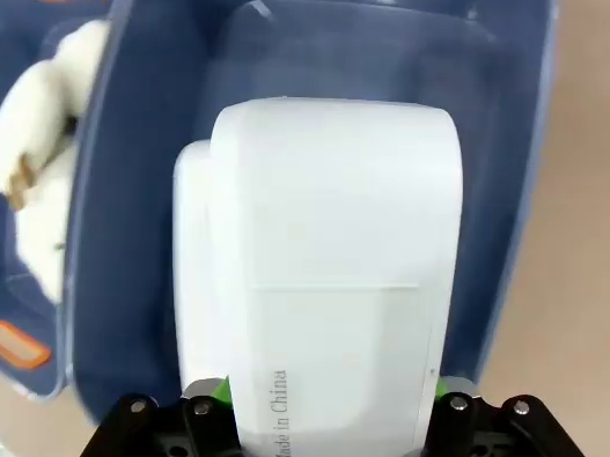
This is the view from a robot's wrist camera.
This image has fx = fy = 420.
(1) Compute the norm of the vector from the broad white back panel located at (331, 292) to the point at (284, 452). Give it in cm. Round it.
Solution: Best guess: 4 centimetres.
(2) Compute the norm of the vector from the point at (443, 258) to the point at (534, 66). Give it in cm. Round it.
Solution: Best guess: 12 centimetres.
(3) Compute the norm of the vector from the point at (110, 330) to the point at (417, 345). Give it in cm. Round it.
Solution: Best guess: 21 centimetres.
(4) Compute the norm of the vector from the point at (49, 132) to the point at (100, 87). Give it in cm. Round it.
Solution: Best guess: 7 centimetres.
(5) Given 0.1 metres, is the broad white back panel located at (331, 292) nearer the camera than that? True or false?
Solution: true
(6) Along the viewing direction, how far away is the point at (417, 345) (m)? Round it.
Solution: Somewhere near 0.08 metres.
